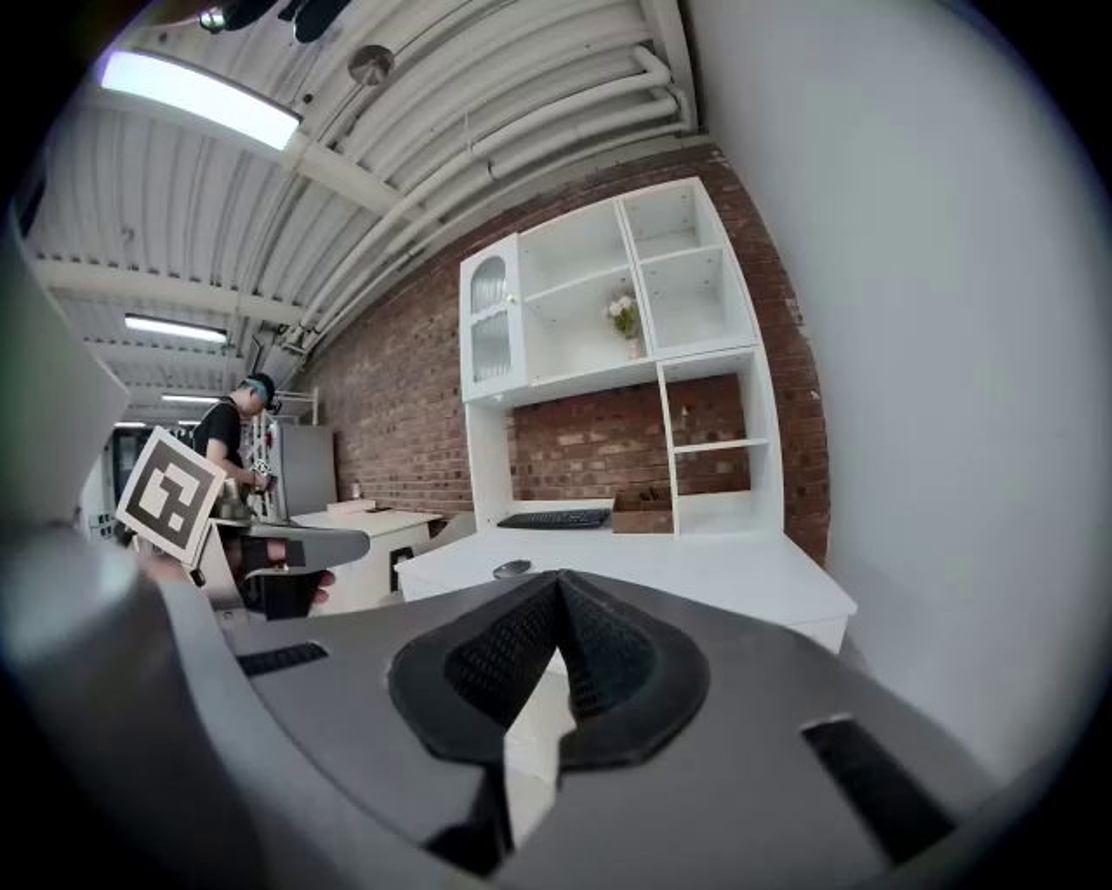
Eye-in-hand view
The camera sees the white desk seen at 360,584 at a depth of 98.7 cm.
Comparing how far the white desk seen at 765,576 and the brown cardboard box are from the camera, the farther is the brown cardboard box.
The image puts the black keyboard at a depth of 92.0 cm.
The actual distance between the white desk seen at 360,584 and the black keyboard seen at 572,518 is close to 107.6 cm.
